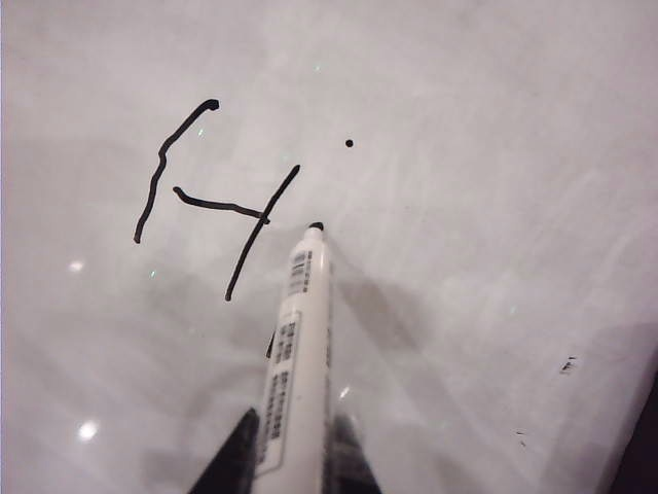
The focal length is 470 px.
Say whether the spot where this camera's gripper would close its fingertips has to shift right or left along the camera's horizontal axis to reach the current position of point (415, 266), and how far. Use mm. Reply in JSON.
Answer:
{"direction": "right", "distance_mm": 39}

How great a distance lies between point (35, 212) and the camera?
214 mm

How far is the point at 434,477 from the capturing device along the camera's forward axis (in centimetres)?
19.7

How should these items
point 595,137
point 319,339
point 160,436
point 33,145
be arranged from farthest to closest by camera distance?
point 160,436 > point 33,145 > point 595,137 > point 319,339

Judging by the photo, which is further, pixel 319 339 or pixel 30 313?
pixel 30 313

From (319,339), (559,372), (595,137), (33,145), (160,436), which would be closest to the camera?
(319,339)

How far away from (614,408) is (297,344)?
0.132 meters

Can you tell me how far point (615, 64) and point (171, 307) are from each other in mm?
191

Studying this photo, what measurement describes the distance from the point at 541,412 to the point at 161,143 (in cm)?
18.1

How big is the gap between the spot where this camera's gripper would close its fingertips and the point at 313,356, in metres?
0.015

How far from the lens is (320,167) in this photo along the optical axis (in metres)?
0.175

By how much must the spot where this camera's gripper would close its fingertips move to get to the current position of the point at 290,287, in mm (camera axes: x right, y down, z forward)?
(-4, -25, 35)

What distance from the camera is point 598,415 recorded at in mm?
172

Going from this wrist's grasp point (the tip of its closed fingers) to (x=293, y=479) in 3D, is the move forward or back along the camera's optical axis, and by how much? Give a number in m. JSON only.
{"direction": "back", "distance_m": 0.018}

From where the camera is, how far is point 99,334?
22.4 cm

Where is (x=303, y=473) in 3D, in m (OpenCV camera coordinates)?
(-0.005, 0.038, 0.079)

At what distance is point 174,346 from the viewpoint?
21.4 centimetres

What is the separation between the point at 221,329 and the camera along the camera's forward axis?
0.205m

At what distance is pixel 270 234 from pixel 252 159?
3.0 centimetres

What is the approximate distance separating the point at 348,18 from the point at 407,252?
8.4cm

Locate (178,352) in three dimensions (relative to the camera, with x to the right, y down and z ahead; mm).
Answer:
(-72, 49, 214)

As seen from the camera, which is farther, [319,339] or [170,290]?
[170,290]

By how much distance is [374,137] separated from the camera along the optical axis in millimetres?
167

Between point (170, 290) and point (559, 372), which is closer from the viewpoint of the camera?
point (559, 372)

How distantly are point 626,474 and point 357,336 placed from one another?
108 mm

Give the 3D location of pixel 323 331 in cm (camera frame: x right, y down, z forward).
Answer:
(-0.3, 2.1, 11.4)

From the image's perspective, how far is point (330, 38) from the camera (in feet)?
0.531
